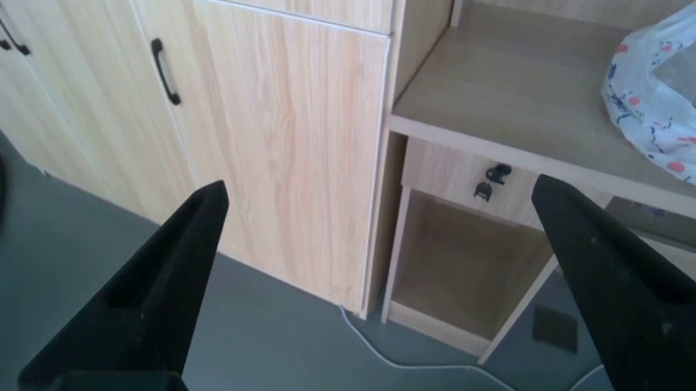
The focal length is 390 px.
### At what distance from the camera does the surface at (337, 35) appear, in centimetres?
about 50.8 centimetres

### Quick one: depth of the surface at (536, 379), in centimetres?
about 95.9 centimetres

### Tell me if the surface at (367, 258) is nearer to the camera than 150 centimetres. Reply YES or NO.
YES

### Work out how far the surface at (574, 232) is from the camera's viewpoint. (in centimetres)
about 10.8 centimetres

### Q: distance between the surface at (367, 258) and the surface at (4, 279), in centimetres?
about 109.1 centimetres

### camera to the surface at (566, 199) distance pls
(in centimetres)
about 11.4 centimetres

